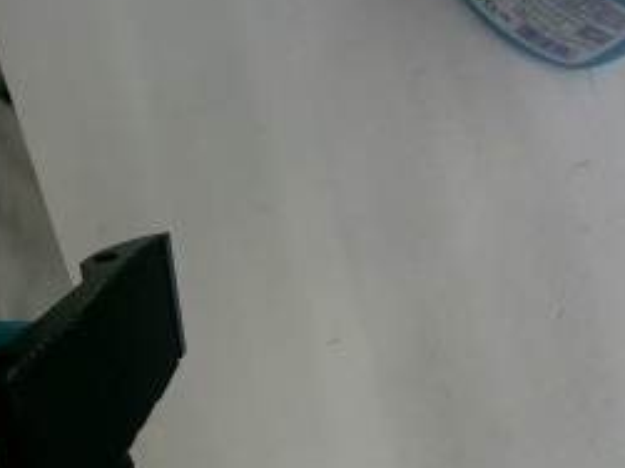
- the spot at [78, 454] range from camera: 7.2 cm
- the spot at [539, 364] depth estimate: 22.5 cm
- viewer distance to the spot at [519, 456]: 22.8 cm
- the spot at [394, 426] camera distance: 23.3 cm
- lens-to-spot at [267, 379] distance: 23.7 cm
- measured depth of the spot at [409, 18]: 22.2 cm
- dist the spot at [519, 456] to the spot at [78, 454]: 20.8 cm
